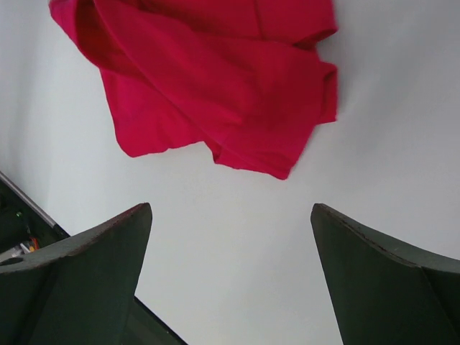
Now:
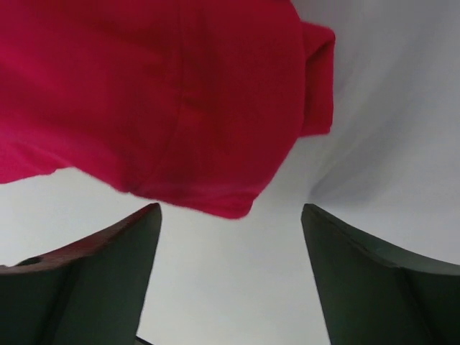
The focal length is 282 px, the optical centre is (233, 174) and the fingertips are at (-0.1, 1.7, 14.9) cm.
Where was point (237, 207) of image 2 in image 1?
[281, 168]
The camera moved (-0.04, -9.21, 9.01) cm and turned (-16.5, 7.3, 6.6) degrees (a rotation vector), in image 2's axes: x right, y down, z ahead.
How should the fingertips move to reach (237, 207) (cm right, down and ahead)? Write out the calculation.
In image 1: (281, 168)
Lens distortion: small
Without the rotation = (281, 168) rotated by (16.5, -7.3, -6.6) degrees = (240, 81)
Parallax in y = 81 - 207 = -126 px
Pixels from centre = 81 - 174 = -93 px
Depth = (focal length * move down - pixels from centre * move ahead) / parallax = (282 * (-9.21) - (-93) * 9.01) / (-126) = (-2597.22 - (-837.93)) / (-126) = -1759.29 / (-126) = 14.0 cm
Right of the camera = (x - centre x) * depth / focal length = (237 - 233) * 14.0 / 282 = 0.2 cm
Down from the camera = (y - centre y) * depth / focal length = (207 - 174) * 14.0 / 282 = 1.6 cm
Offset = (right, down, depth) - fingertips = (0.2, 1.6, 14.0) - (-0.1, 1.7, 14.9) = (0.3, -0.1, -0.9) cm
Between the fingers? yes
